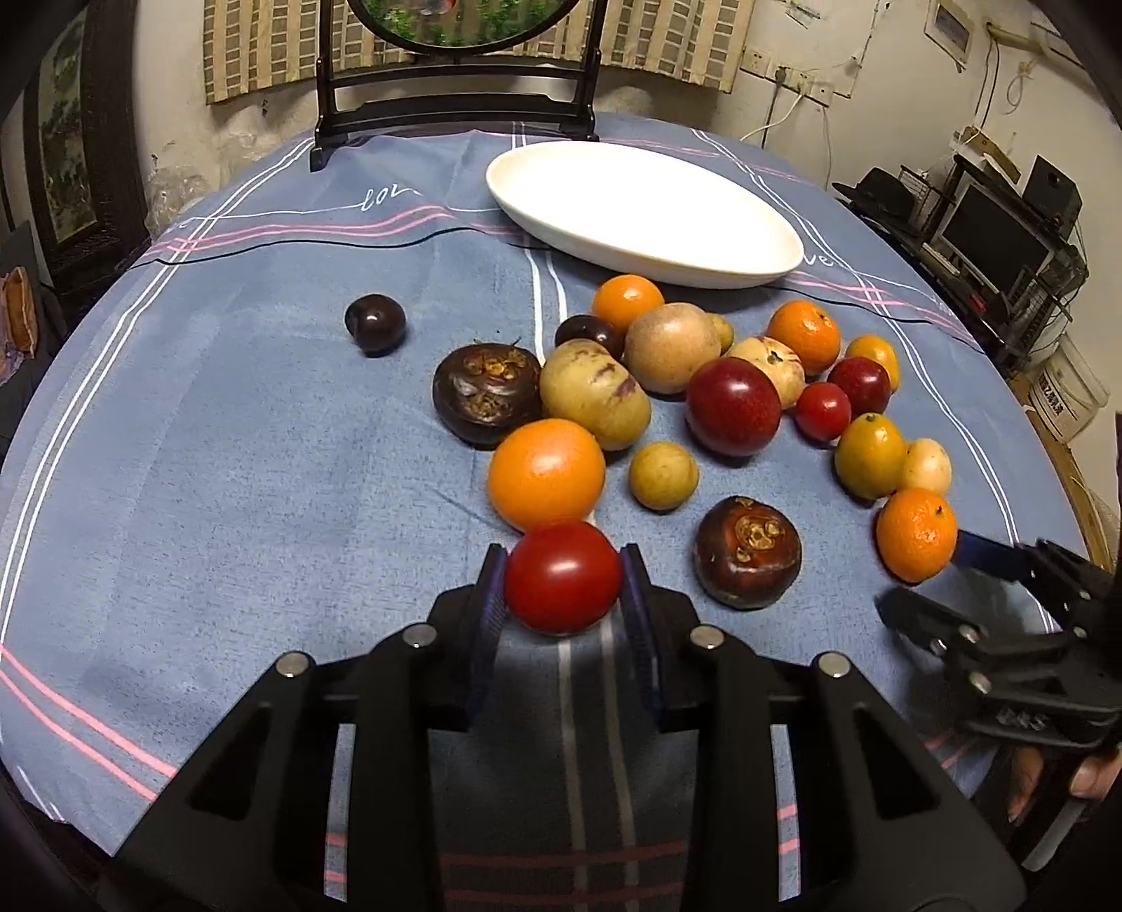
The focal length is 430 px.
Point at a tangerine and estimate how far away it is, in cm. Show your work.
Location: (547, 470)
Endpoints: (487, 484), (604, 460)
Apparent span = √((604 − 487)² + (484 − 460)²) = 119 px
Real span ≈ 3.7 cm
Distance = focal length × real span / apparent span = 430 × 3.7 / 119 = 13.4 cm
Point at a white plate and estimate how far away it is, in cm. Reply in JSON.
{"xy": [656, 217], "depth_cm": 31.7}
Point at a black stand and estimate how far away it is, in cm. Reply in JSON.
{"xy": [574, 118], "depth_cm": 44.9}
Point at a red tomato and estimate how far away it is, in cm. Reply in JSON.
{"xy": [562, 581], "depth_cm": 10.0}
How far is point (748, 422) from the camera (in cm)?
15.4
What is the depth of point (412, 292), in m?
0.22
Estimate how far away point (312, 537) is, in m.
0.13
